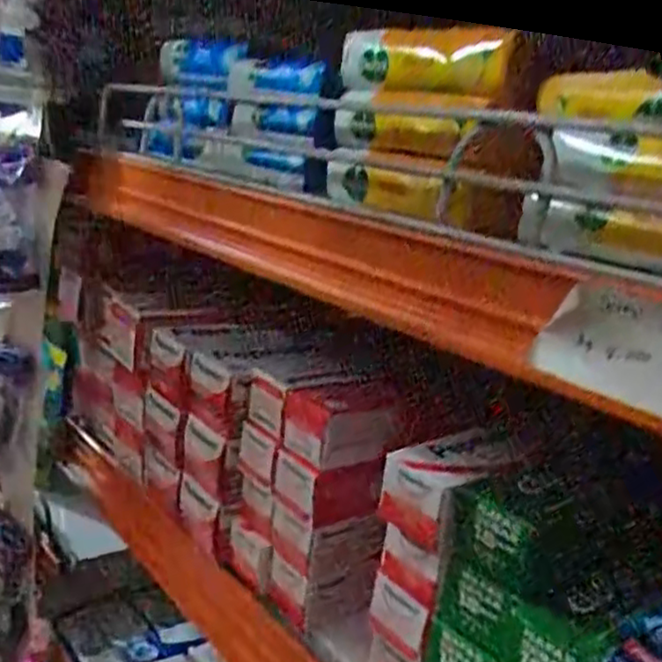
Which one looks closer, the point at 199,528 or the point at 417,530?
the point at 417,530

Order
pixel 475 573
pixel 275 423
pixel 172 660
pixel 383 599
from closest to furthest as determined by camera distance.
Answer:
1. pixel 475 573
2. pixel 383 599
3. pixel 275 423
4. pixel 172 660

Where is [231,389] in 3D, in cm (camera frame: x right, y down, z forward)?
(-5.2, 3.0, 36.4)

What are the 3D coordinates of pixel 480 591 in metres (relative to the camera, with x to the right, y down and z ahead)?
(0.055, 0.096, 0.258)

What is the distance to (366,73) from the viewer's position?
0.298m

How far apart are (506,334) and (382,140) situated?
0.114 m

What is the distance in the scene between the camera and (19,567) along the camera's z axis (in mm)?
493

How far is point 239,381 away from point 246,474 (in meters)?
0.049

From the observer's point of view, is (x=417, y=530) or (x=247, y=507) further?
(x=247, y=507)

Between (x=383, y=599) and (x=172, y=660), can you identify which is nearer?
(x=383, y=599)

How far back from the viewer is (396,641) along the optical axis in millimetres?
294

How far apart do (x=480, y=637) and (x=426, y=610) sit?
0.028 m

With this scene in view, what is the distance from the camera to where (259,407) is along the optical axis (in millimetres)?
354

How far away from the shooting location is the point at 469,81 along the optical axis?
0.901ft

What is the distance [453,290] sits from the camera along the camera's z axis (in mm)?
242

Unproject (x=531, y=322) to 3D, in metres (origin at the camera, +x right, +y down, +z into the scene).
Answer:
(0.062, -0.003, 0.218)

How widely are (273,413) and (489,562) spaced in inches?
5.24

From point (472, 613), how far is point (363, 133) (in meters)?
0.202

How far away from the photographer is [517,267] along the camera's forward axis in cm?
22.5

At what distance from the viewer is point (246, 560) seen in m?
0.366

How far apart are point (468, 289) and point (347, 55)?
0.128 m

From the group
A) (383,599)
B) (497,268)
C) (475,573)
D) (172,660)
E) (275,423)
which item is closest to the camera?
(497,268)

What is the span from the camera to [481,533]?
0.842 feet
